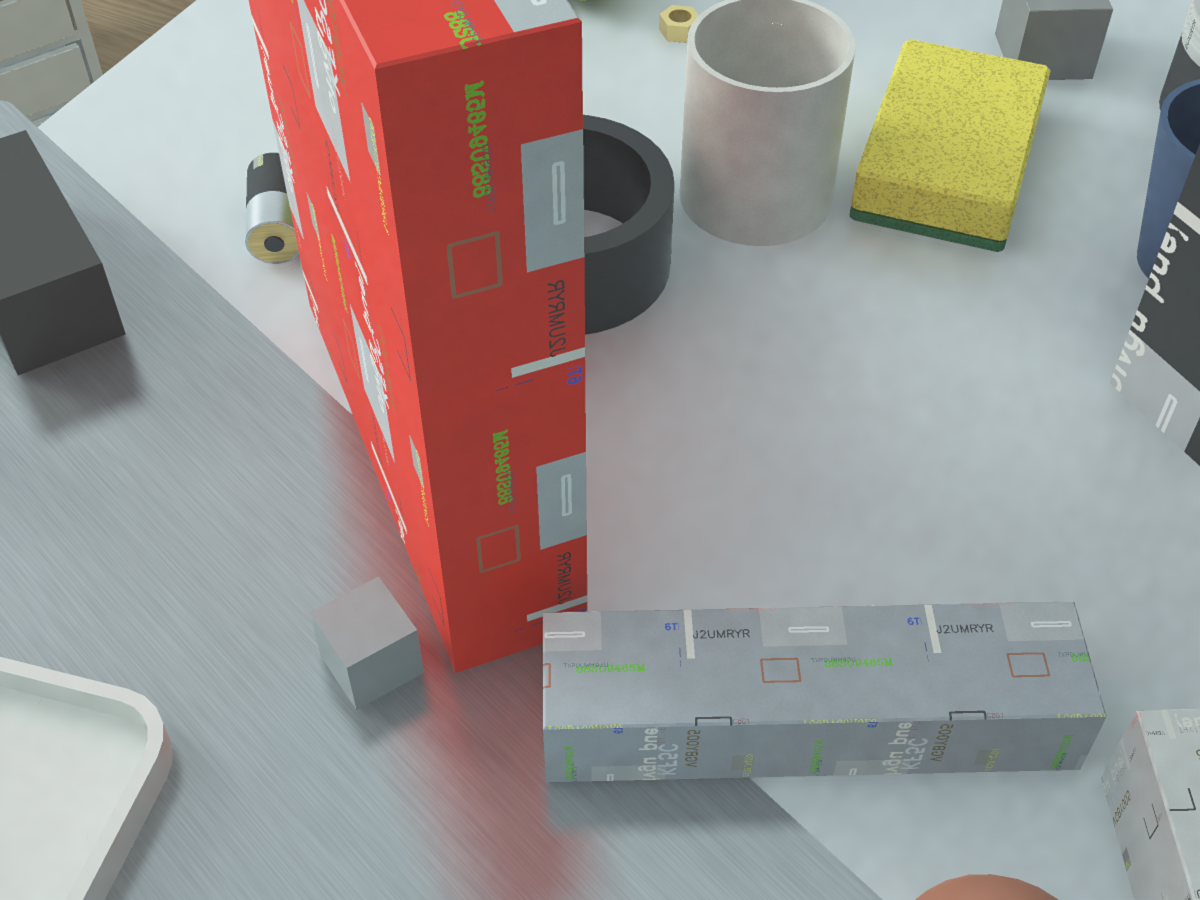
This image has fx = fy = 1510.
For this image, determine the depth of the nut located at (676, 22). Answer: About 81.0 centimetres.
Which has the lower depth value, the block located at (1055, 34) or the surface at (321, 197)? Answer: The surface at (321, 197).
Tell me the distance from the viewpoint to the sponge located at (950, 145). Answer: About 71.1 centimetres.
